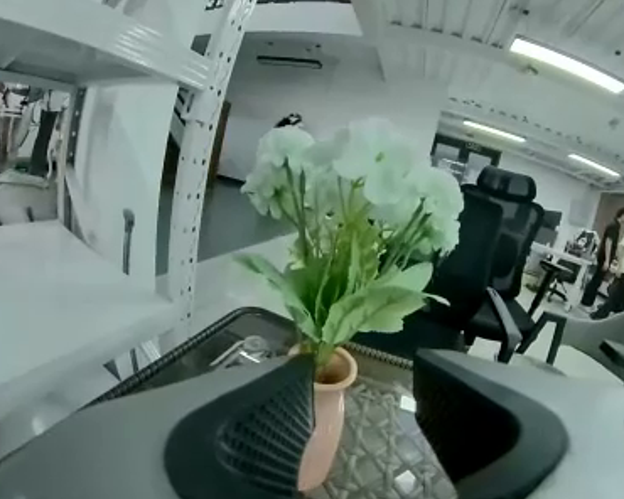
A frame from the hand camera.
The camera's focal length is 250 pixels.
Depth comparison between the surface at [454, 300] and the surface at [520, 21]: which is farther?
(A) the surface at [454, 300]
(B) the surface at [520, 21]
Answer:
(B)
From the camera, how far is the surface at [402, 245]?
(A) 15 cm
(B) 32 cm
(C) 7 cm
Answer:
(A)
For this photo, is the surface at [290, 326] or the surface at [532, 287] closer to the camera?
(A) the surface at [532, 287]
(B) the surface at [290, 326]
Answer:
(B)
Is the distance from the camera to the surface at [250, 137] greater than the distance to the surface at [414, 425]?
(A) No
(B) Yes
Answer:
(B)
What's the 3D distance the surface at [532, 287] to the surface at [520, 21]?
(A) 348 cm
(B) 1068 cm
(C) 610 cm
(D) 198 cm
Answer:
(A)
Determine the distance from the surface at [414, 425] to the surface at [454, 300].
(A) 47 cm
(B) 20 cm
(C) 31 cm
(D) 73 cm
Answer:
(D)
